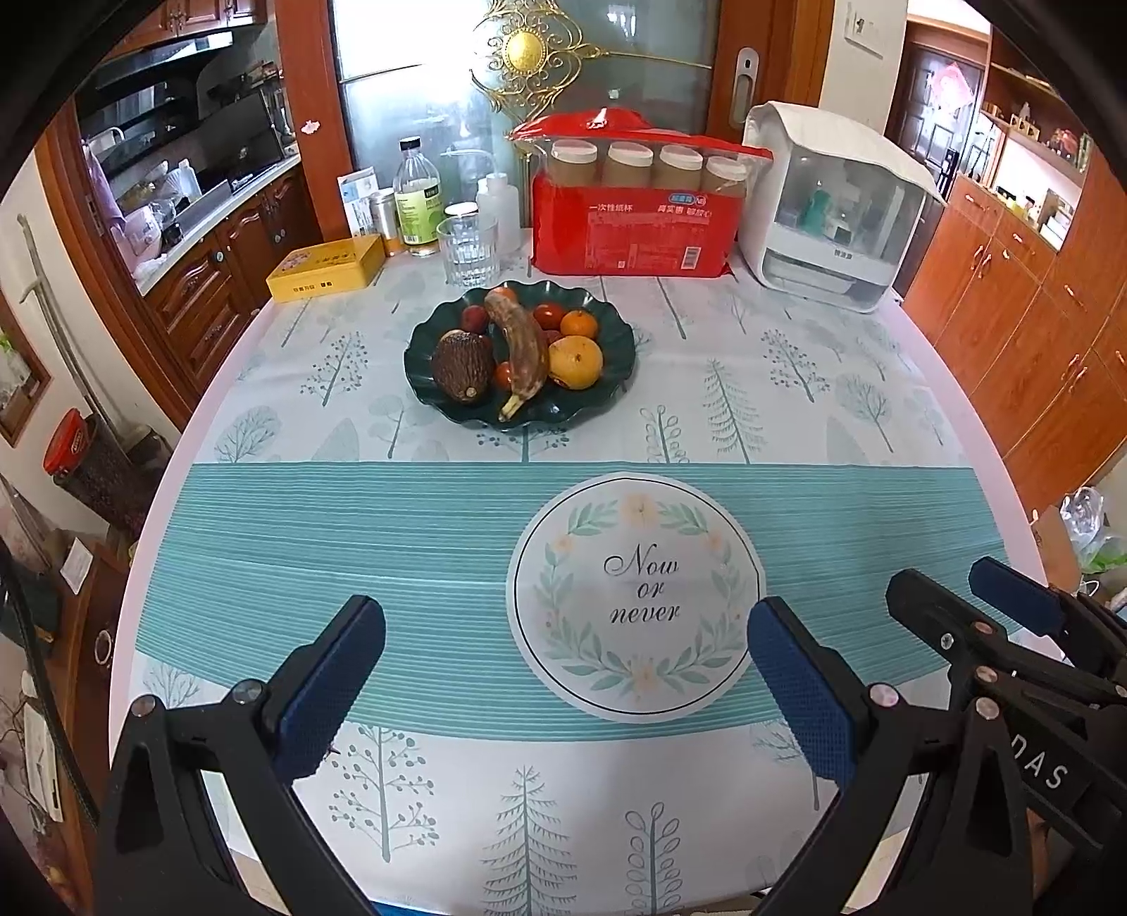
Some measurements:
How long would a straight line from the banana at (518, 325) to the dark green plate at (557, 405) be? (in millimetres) ~85 millimetres
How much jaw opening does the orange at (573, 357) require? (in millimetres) ~50 millimetres
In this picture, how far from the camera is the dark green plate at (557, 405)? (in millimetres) ~411 millimetres
